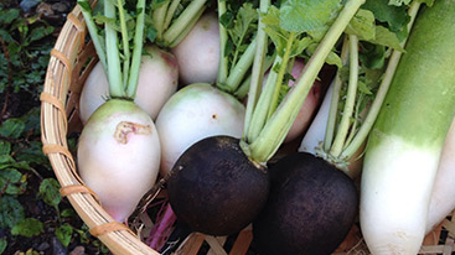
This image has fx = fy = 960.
Judging by eye, the green and white daikon seen at x=419, y=128 is 0.811 m from the camera.
The round black radish seen at x=304, y=213 lies at roughly 0.773 m from the camera.
The surface at x=384, y=244 lies at roughly 0.802 m from the camera.
The distance separating the white radish seen at x=119, y=156 and the green and white daikon seen at x=419, y=128 is roughly 0.253 m.
Going straight from the round black radish seen at x=304, y=213 to the surface at x=344, y=206 covers 0.035 m.
The white radish seen at x=119, y=156 is at a depth of 0.782 m.
Seen from the camera, the surface at x=344, y=206 lies at a depth of 0.784 m.
